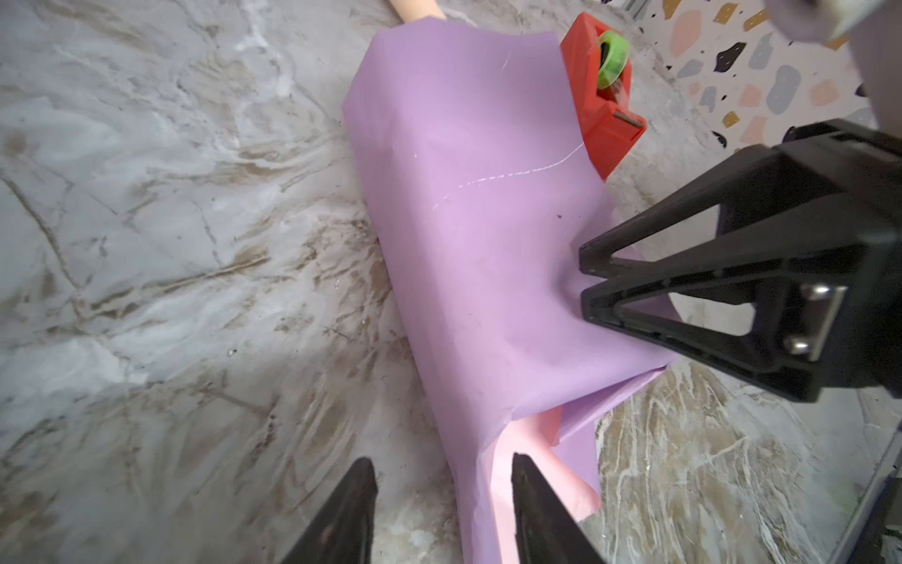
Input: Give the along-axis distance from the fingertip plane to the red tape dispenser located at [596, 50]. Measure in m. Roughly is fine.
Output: 0.31 m
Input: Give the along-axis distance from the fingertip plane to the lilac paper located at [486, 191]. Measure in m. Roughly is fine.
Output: 0.10 m
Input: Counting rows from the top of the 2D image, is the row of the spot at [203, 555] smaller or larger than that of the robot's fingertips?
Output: Larger
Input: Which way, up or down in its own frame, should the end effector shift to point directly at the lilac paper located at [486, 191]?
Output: Up
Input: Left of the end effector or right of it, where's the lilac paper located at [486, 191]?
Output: Right
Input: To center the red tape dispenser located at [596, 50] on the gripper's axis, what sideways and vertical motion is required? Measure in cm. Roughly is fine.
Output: 15 cm to the right and 15 cm up
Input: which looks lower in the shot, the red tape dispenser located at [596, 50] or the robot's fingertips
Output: The robot's fingertips
